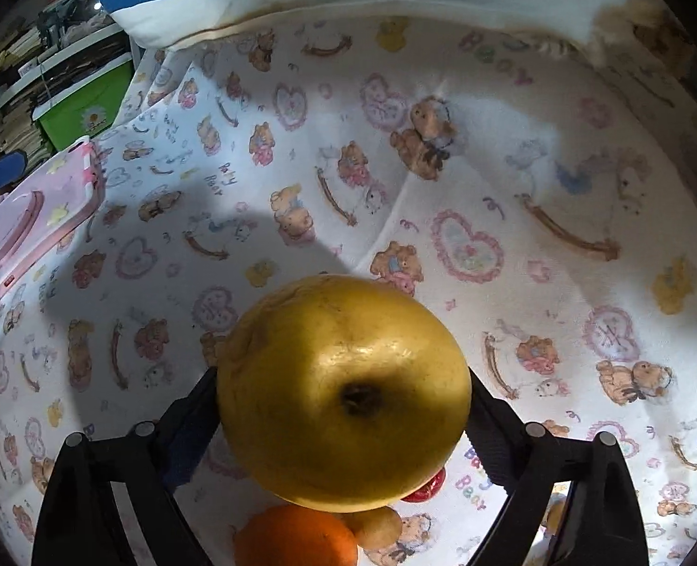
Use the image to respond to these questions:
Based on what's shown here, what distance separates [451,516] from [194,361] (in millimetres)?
159

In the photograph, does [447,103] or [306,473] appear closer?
[306,473]

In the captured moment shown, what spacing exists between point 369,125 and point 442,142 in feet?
0.130

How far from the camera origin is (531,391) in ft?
0.390

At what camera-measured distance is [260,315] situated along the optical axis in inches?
3.14

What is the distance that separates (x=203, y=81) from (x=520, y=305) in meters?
0.299

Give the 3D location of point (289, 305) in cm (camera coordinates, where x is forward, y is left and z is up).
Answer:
(7.8, 1.6, -0.6)

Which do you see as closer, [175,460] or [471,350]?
[175,460]

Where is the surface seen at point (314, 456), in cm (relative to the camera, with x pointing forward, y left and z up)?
(6.1, 0.8, -4.3)

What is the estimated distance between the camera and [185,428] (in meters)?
0.069

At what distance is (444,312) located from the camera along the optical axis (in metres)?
0.143

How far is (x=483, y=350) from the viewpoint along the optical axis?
133 millimetres

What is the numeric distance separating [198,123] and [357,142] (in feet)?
0.621

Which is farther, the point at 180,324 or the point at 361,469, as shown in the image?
the point at 180,324

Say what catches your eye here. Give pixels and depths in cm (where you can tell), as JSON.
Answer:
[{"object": "teddy-bear cloth", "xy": [458, 169], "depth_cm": 9.8}, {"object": "pink tray", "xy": [40, 211]}, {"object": "orange", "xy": [295, 547]}, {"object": "small tan fruit", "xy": [378, 525], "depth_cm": 8.8}, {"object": "small red fruit", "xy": [427, 486]}, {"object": "big yellow fruit", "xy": [344, 394], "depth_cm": 7.1}]

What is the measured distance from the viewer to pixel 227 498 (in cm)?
9.8

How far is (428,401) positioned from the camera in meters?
0.071

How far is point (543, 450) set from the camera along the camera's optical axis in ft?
0.184
